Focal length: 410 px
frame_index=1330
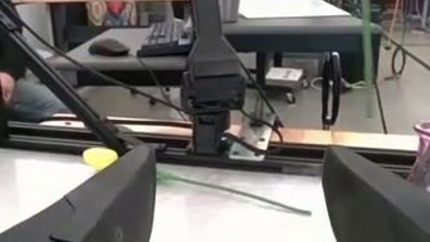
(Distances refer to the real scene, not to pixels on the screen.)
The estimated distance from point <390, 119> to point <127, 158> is 326 cm.
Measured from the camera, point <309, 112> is 309 cm away.
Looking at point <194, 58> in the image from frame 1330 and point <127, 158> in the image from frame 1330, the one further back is point <194, 58> in the image from frame 1330.
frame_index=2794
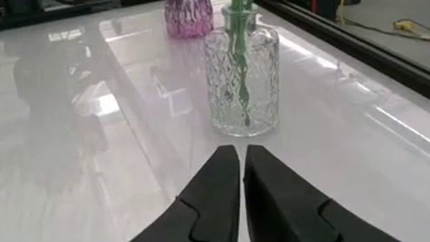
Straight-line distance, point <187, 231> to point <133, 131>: 33 cm.
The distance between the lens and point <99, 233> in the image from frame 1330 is 6 cm.
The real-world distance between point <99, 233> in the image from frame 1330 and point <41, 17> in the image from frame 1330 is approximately 329 cm.
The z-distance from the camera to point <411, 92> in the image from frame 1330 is 361 cm.
